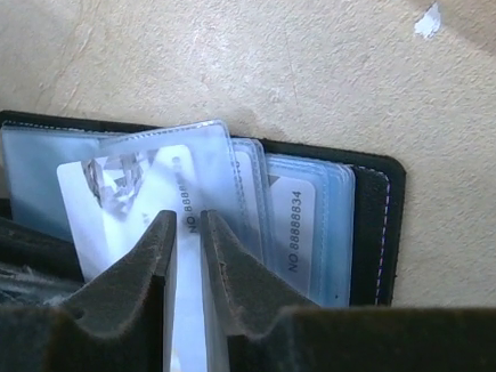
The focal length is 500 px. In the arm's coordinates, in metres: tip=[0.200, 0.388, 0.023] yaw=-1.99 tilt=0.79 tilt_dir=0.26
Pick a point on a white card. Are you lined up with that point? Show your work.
White card: pixel (293, 192)
Spot straight below the gripper: (197, 214)
Offset right in the image ≈ 0.030 m
Offset up in the image ≈ 0.012 m
Image right, in the arm's axes = (cos(yaw), sin(yaw)) = (cos(-1.99), sin(-1.99)) = (-0.407, -0.913)
Image up, in the arm's axes = (-sin(yaw), cos(yaw)) = (0.913, -0.407)
Move = offset right * image right + offset up * image up = 0.030 * (-0.407, -0.913) + 0.012 * (0.913, -0.407) = (-0.001, -0.032) m
Target = tip + move = (0.200, 0.388) + (-0.001, -0.032) = (0.199, 0.356) m
Distance to move = sqrt((-0.001)^2 + (-0.032)^2) = 0.032 m
Lined up (within 0.02 m)? 0.032 >= 0.02, so no
